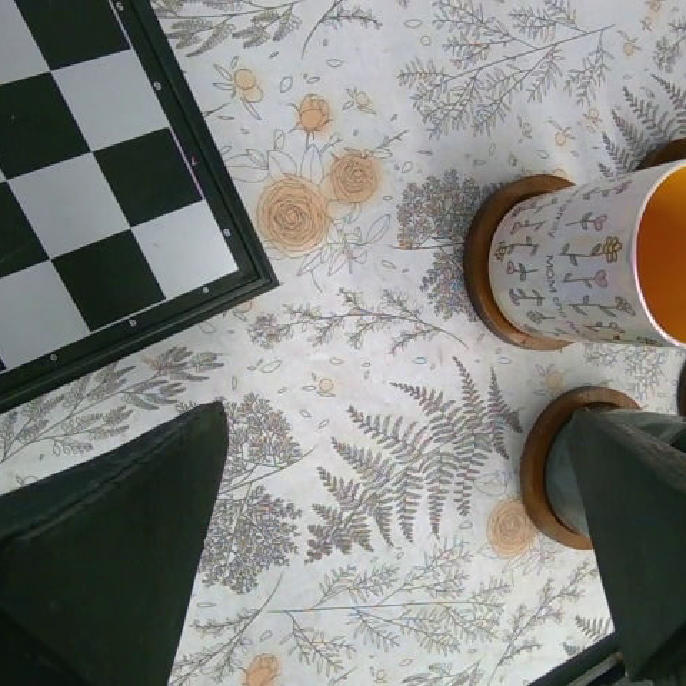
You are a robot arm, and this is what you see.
* **sideways offset of the coaster at [589, 396] from fingertips:** 12.2 cm right
* **the chessboard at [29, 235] distance (gripper tips):** 20.3 cm
* **forward gap from the gripper tips along the approach axis to the coaster at [589, 396]:** 15.8 cm
